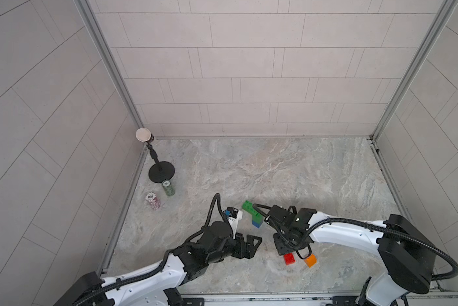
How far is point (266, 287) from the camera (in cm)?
78.1
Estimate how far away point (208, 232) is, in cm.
61.2
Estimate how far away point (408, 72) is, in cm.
96.1
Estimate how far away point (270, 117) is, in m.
1.163
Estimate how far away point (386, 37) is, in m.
0.881
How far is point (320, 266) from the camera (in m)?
0.825
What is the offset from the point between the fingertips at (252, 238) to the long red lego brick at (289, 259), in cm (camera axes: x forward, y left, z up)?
1.6, -12.6, -7.7
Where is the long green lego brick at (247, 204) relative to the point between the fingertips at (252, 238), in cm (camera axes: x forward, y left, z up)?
6.6, 2.0, 10.0
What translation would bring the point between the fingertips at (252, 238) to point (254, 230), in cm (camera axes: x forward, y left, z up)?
9.6, -0.8, -0.3
